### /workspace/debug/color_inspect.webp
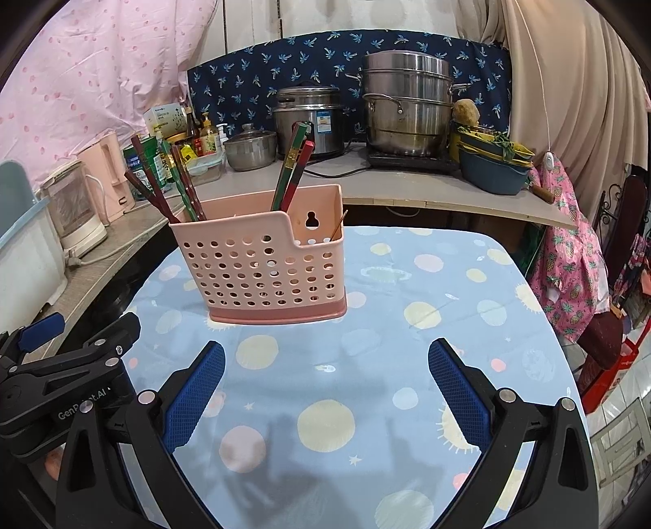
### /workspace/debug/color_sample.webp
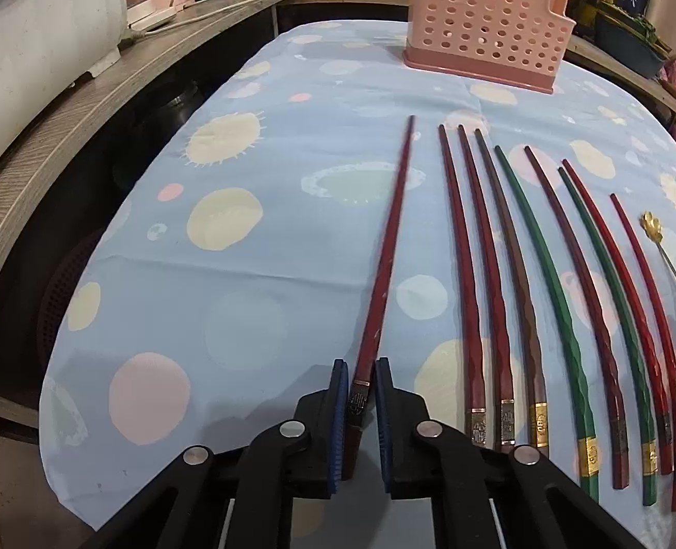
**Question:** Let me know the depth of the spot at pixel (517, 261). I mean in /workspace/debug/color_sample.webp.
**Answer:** That's 0.151 m.

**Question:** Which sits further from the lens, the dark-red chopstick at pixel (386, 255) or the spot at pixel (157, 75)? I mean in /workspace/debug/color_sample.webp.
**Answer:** The spot at pixel (157, 75) sits farther back.

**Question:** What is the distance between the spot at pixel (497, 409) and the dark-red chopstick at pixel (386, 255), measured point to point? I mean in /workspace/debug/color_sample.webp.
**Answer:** 0.091 m

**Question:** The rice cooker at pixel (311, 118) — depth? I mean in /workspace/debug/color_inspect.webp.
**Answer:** 0.687 m or so.

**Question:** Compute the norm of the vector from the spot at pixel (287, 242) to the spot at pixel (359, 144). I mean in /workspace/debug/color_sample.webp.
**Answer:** Close to 0.093 m.

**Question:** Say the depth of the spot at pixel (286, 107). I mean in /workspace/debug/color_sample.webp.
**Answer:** The camera is 0.241 m from the spot at pixel (286, 107).

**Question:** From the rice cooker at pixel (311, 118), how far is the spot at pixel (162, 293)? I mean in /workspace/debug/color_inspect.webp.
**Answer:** Looks like 0.658 m.

